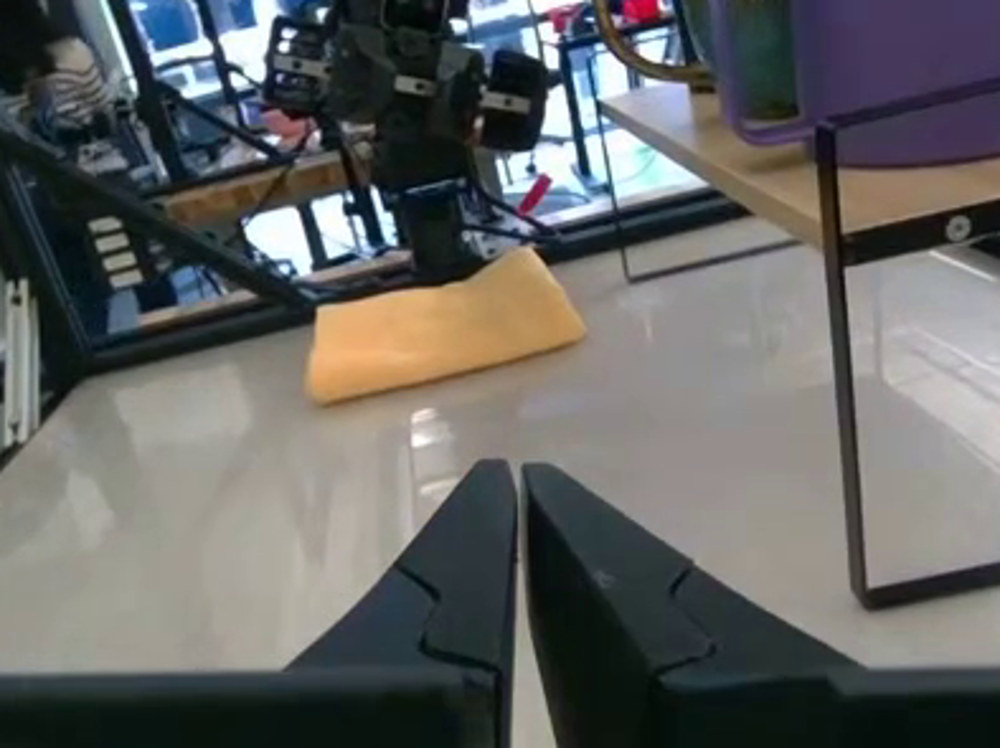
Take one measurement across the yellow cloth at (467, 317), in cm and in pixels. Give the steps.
Real size ≈ 18.7 cm
Endpoints: (311, 363), (562, 291)
Size in the image = sqrt((562 - 311)^2 + (363 - 291)^2) = 261 px
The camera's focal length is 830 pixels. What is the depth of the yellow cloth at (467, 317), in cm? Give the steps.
Distance from the camera = focal length * real size / size in the image = 830 * 18.7 / 261 = 59.5 cm
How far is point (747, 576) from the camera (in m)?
0.340
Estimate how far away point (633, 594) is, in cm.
7.0
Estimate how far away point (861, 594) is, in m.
0.307
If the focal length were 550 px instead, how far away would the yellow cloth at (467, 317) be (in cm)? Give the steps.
Distance from the camera = focal length * real size / size in the image = 550 * 18.7 / 261 = 39.4 cm
